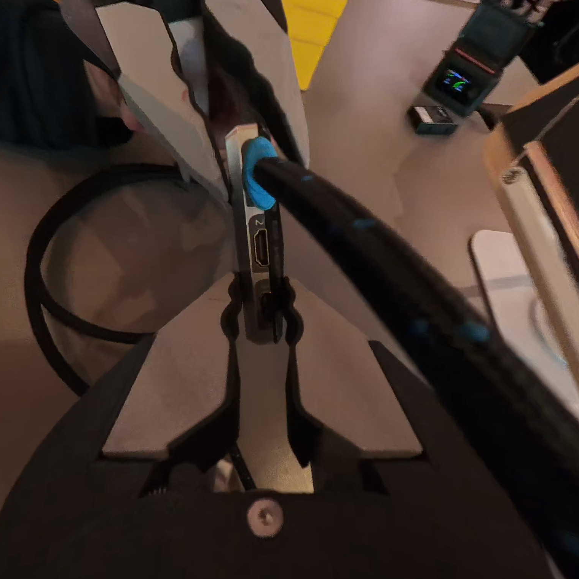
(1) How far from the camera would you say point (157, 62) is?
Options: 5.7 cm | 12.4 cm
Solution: 12.4 cm
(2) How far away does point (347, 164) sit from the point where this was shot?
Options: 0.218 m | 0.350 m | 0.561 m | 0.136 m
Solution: 0.350 m
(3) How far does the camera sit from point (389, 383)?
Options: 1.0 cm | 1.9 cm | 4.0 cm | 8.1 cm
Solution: 8.1 cm
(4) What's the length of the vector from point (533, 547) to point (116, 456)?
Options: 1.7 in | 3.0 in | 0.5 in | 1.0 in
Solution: 3.0 in
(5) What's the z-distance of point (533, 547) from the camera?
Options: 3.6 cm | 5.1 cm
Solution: 5.1 cm
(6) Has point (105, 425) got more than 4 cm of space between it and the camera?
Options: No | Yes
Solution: Yes
